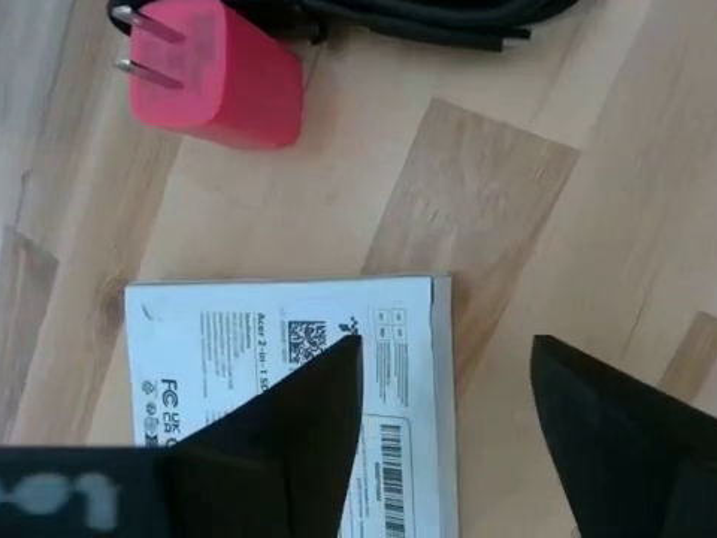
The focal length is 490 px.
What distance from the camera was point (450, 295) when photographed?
13.6 centimetres

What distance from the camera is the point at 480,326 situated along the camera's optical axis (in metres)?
0.132

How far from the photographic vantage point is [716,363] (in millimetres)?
107

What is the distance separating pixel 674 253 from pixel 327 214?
3.81 inches

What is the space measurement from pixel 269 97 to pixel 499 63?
0.215 ft

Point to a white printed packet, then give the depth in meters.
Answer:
(248, 351), 0.151 meters

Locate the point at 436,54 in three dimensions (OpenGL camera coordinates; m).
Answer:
(0.022, 0.060, -0.135)

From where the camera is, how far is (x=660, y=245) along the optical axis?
11.2cm

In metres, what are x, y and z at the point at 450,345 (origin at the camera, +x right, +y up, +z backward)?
(0.026, -0.022, -0.136)

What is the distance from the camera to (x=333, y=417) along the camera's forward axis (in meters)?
0.078

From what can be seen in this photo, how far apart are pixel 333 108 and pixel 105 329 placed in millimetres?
126

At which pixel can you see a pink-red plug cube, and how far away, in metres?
(217, 75), 0.128 metres

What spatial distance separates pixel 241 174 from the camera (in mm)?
166

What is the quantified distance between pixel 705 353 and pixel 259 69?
138mm

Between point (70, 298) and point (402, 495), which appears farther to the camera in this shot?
point (70, 298)

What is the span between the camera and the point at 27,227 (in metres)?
0.215

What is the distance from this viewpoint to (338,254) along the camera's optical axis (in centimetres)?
15.1

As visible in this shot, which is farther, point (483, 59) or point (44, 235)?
point (44, 235)

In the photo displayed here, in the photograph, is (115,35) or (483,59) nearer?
(483,59)
